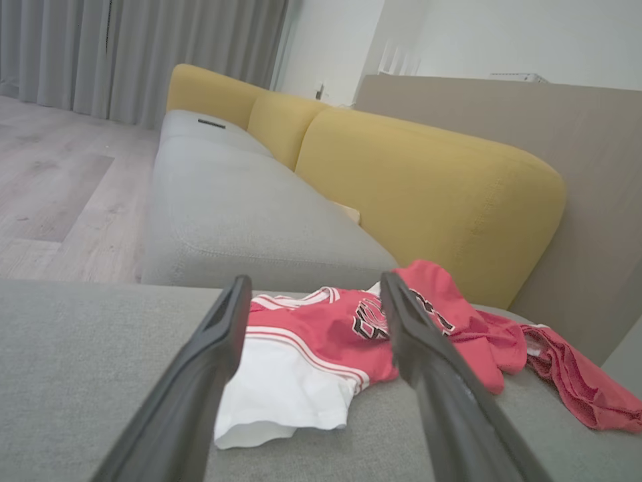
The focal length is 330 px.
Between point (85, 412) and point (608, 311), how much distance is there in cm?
98.8

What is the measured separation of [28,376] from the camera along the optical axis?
8.35 inches

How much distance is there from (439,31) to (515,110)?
997mm

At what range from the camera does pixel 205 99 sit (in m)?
2.563

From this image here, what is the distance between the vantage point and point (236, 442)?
0.693 ft

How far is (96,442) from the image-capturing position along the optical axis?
18.6cm

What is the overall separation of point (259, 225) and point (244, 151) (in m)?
0.837

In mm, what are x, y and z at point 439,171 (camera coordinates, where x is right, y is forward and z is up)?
(294, 829, 174)

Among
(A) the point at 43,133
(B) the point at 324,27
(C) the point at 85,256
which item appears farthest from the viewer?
(B) the point at 324,27

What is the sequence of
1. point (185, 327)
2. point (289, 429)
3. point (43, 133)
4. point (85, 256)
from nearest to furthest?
point (289, 429)
point (185, 327)
point (85, 256)
point (43, 133)

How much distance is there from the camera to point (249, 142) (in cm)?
178.6

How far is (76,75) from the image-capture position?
2.837 meters

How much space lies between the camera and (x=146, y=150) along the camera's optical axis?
7.845 feet

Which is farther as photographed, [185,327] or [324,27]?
[324,27]

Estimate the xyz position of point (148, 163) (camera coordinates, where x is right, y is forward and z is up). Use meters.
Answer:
(-1.129, 2.120, 0.506)

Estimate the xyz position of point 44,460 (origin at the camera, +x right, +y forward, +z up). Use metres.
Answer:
(-0.157, 0.168, -0.125)

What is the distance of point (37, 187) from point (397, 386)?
165.8cm

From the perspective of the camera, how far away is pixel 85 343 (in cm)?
25.6

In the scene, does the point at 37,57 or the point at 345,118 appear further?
the point at 37,57

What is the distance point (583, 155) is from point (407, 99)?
32.28 inches

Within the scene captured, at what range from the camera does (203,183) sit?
0.833m

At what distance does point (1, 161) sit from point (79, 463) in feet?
6.277

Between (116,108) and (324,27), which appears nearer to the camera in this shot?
(324,27)
